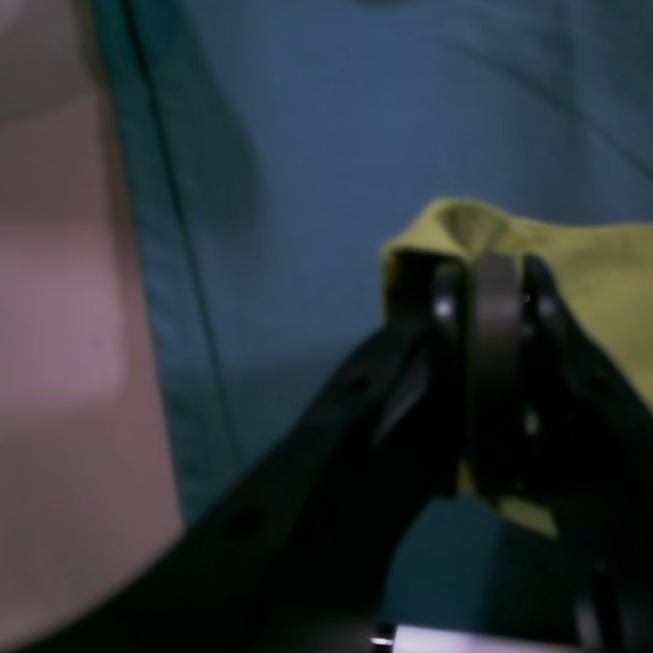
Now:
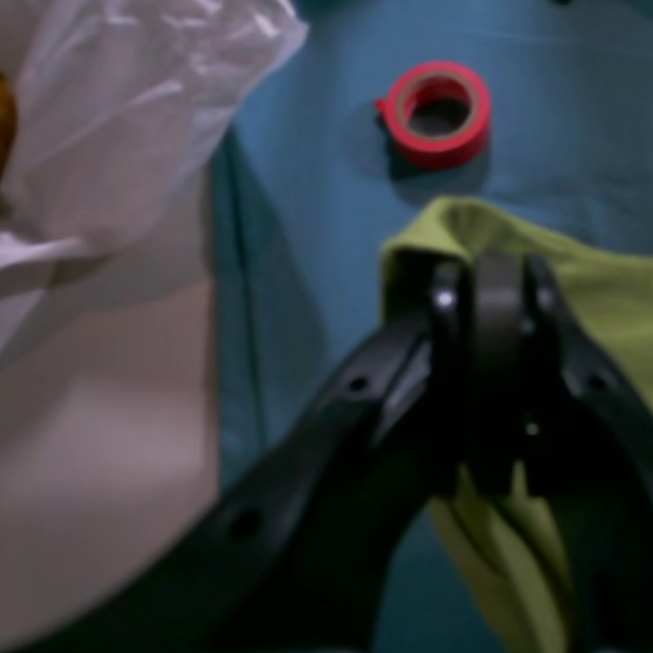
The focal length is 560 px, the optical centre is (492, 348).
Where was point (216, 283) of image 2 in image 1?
[111, 94]
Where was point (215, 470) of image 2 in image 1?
[144, 319]
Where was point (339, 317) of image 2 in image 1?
[273, 141]
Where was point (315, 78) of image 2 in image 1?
out of view
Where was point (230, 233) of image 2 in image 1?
[120, 28]
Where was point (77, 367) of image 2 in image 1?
out of view
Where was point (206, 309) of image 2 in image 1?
[103, 127]
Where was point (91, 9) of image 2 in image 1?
out of view
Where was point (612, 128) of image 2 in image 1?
out of view
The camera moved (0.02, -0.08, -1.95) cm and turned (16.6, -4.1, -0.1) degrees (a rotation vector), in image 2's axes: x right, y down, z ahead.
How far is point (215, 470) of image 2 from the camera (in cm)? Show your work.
In image 1: (144, 319)
Lens distortion: small
Corrected for the turn = (144, 319) rotated by (-16.6, 4.1, 0.1) degrees = (189, 481)
Shift in x = 189 - 215 = -26 px
Pixels from centre = 189 - 492 = -303 px
Depth = (focal length × move right - pixels from centre × move ahead) / shift = (560 × 0.02 - (-303) × (-1.95)) / (-26) = (11.2 - 590.85) / (-26) = -579.65 / (-26) = 22.3 cm
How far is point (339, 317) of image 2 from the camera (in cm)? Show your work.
In image 1: (273, 141)
Lens distortion: small
Corrected for the turn = (273, 141) rotated by (-16.6, 4.1, 0.1) degrees = (330, 314)
Shift in x = 330 - 339 = -9 px, too small to triangulate
Depth ≈ 24.0 cm
